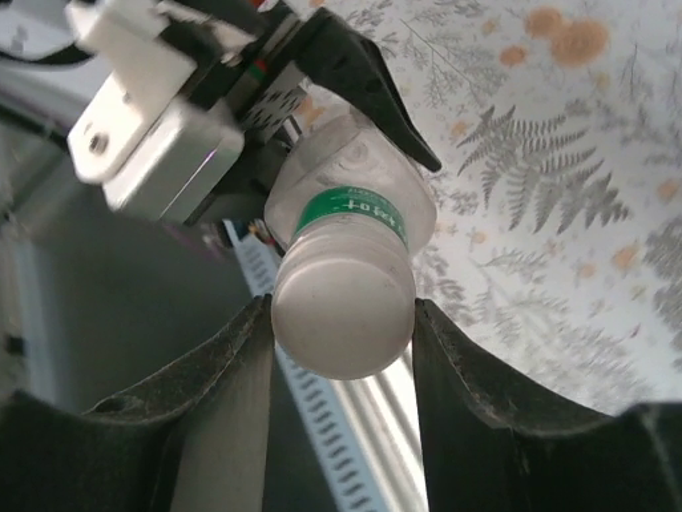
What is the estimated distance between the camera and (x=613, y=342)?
0.366 metres

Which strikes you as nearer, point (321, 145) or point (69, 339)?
point (321, 145)

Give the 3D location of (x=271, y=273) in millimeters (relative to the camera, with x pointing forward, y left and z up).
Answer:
(550, 72, -18)

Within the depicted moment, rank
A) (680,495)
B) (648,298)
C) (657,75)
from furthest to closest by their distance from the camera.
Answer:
1. (657,75)
2. (648,298)
3. (680,495)

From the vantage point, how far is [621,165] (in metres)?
0.393

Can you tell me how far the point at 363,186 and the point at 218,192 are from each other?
70mm

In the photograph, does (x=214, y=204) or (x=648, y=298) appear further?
(x=648, y=298)

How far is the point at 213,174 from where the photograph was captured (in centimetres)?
16.4

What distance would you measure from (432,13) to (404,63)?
0.194 ft

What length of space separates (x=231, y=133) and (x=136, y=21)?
4.1 cm

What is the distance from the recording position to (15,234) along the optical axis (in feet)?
2.847

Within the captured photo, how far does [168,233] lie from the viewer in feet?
2.166

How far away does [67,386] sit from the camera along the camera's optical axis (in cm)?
68.5

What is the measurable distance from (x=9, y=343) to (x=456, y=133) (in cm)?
67.9

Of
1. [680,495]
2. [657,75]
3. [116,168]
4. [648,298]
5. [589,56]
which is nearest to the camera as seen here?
[680,495]

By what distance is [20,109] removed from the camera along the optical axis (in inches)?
26.59

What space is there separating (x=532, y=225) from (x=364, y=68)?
25.8cm

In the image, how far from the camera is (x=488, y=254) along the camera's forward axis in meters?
0.432

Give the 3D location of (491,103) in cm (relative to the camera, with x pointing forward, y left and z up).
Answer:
(46.6, -13.6, 13.9)

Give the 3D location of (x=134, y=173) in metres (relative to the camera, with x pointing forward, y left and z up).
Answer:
(0.155, 0.061, 0.024)

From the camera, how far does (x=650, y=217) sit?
374 millimetres

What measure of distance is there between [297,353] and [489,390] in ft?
0.230

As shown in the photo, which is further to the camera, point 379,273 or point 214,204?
point 214,204
